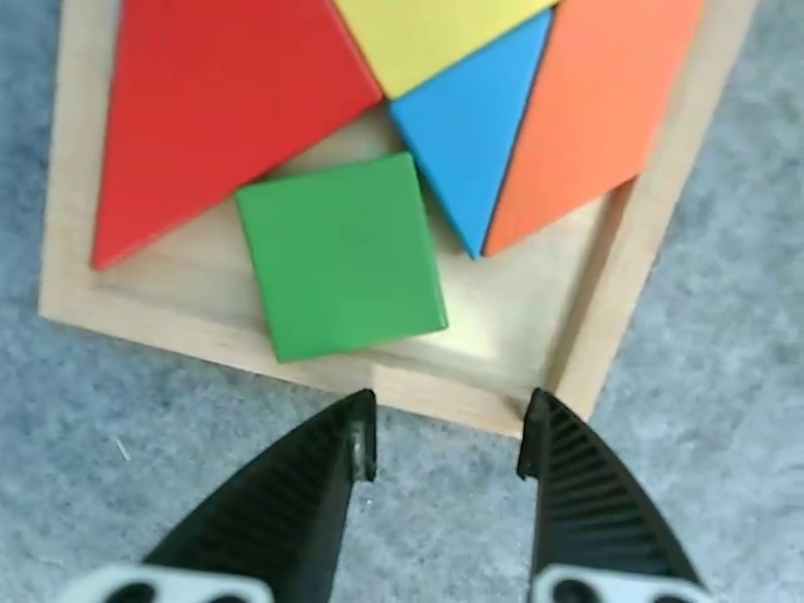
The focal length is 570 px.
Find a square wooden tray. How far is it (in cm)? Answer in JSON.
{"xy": [540, 313], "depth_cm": 12.4}
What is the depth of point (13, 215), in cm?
12.1
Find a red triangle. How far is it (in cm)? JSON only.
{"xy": [228, 88], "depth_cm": 10.4}
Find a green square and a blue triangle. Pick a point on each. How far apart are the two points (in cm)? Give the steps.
Green square: pixel (339, 235), depth ~ 11.2 cm
Blue triangle: pixel (459, 119), depth ~ 10.6 cm
Difference in the image plane ~ 3.1 cm
Depth difference = 11.2 - 10.6 = 0.6 cm
Total distance = sqrt(difference in the image plane**2 + depth difference**2) = sqrt(3.1**2 + 0.6**2) = 3.2 cm
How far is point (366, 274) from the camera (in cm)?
11.4
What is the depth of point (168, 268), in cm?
12.2
